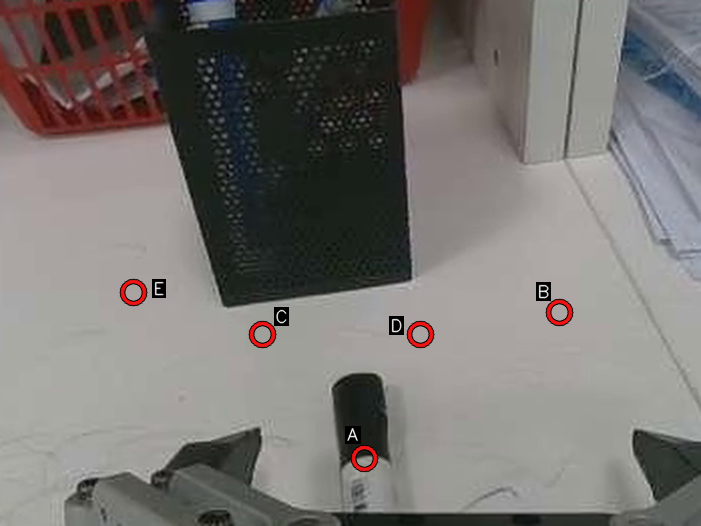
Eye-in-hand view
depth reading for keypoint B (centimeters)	27.8
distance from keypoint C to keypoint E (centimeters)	5.8
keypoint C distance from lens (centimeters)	28.5
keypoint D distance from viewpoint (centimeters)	27.8
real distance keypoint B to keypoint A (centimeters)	9.6
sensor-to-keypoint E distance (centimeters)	30.8
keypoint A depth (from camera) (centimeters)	22.6
